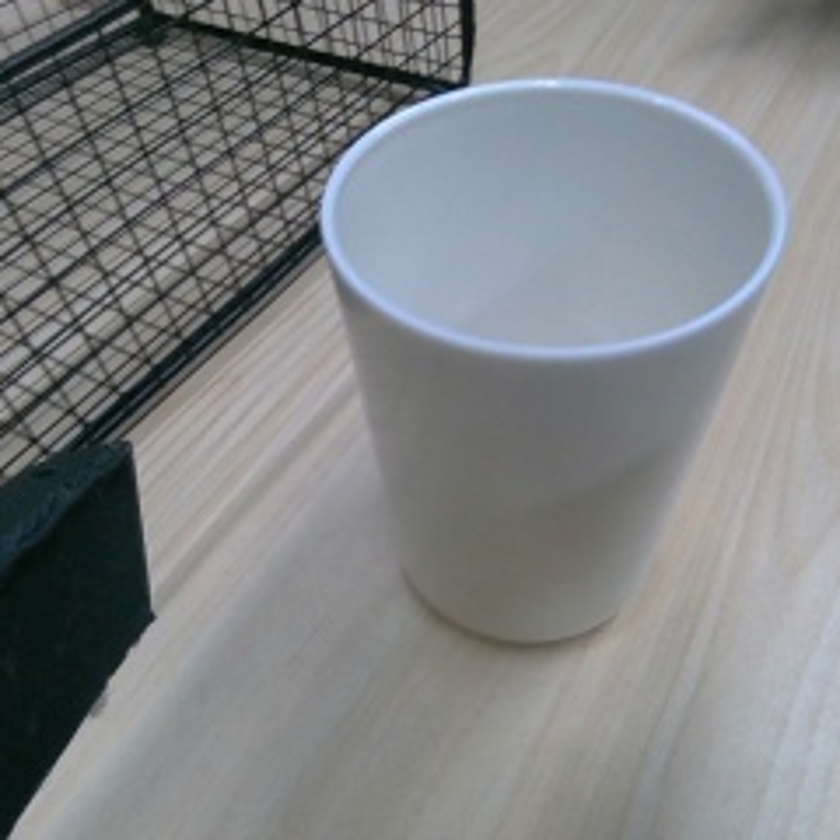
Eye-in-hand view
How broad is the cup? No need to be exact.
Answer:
~6 cm.
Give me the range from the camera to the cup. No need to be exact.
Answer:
~15 cm.
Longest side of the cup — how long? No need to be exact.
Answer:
~11 cm.
